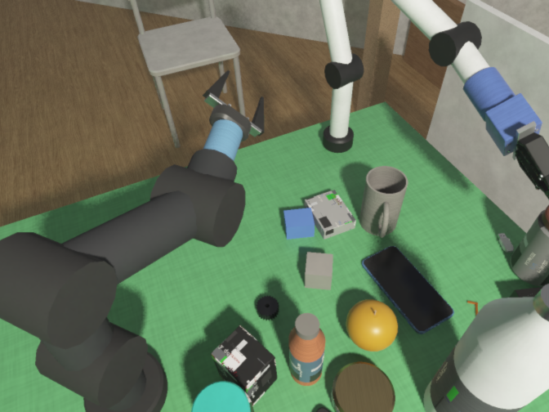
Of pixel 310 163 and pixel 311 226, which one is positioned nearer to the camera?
pixel 311 226

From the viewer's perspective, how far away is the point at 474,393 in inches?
17.93

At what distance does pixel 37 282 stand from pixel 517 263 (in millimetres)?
703

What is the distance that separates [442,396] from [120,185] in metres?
1.870

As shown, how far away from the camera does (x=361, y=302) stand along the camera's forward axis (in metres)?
0.638

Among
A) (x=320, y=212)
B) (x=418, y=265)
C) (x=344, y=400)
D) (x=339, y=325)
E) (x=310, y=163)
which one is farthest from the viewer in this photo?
(x=310, y=163)

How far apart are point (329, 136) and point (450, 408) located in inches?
23.00

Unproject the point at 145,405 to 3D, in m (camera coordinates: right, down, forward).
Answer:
(-0.178, 0.275, 0.577)

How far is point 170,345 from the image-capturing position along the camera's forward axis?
669 mm

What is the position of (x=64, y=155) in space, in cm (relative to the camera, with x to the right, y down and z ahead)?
(-113.1, -27.2, 225.5)

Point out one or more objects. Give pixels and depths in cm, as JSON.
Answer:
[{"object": "block", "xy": [299, 223], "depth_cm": 77.3}, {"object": "USB stick", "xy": [505, 243], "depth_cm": 75.7}, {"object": "mug", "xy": [381, 201], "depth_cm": 72.1}, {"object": "bottle", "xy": [507, 354], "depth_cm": 39.2}]

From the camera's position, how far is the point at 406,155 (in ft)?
3.049

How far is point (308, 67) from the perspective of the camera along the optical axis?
2.709 meters

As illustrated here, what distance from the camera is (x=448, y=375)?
0.500 m

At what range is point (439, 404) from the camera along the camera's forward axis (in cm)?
53.9

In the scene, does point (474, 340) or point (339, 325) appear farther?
point (339, 325)

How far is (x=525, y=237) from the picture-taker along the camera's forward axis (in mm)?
687

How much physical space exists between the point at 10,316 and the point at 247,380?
29.2 centimetres
